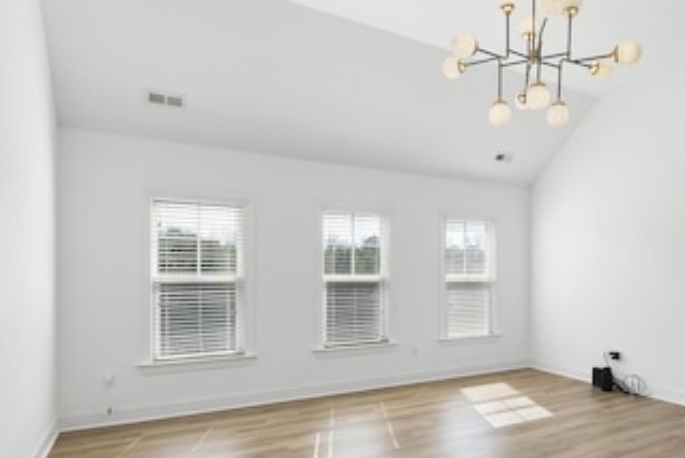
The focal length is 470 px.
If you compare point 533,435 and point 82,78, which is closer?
point 533,435

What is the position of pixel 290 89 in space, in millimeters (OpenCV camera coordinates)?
(-348, -1138, 4238)

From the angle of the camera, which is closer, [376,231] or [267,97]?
[267,97]

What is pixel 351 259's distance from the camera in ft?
17.0

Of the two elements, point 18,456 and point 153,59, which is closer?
point 18,456

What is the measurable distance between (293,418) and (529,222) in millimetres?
3984

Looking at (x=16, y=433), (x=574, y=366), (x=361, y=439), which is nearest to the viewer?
(x=16, y=433)

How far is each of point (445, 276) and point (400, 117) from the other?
201cm

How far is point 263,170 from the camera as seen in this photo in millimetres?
4884

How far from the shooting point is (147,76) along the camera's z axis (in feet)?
13.3

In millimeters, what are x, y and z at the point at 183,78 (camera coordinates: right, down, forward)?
(-1142, -1125, 4077)

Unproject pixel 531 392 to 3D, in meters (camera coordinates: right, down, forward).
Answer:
(2.07, 1.77, 4.57)

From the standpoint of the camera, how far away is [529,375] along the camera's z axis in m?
5.35

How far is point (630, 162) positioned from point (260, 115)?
3.78m

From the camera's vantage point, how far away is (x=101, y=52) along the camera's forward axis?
12.7 feet

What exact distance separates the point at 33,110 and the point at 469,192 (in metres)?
4.23

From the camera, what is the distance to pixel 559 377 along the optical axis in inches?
203

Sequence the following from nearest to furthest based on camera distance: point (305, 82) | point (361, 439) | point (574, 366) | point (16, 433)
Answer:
point (16, 433), point (361, 439), point (305, 82), point (574, 366)

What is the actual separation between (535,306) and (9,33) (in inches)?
220

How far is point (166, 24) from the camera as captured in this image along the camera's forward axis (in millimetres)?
3705

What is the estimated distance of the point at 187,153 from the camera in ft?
15.4

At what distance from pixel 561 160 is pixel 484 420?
346 centimetres

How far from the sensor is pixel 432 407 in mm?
4233
